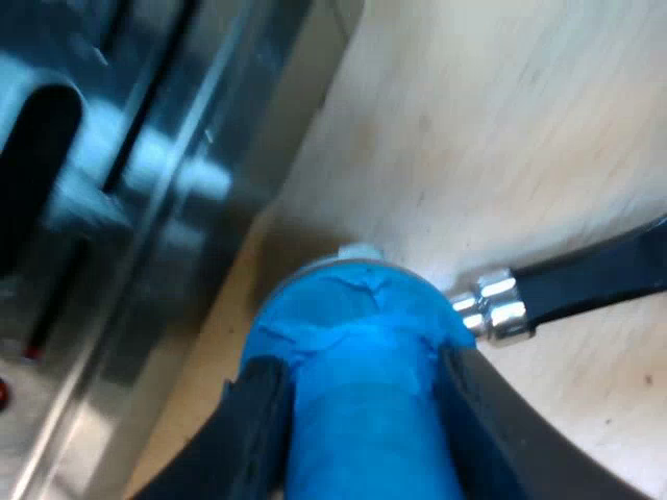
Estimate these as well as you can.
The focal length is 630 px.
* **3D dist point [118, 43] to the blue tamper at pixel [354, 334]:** 9.8 cm
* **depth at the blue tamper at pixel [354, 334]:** 11.4 cm
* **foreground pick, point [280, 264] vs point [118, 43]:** Point [118, 43]
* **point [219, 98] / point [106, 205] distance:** 3.9 cm
